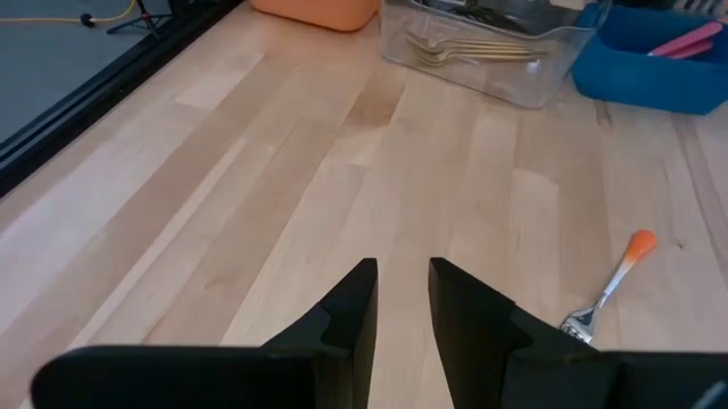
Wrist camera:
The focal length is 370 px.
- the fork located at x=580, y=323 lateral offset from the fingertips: 15.4 cm to the right
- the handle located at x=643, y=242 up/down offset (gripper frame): 8.8 cm down
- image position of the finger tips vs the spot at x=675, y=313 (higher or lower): Higher
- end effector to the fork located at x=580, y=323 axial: 13.8 cm
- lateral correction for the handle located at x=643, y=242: Right
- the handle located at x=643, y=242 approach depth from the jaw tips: 20.6 cm
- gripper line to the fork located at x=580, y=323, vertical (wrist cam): 12.4 cm down
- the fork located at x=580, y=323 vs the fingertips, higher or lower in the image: Lower
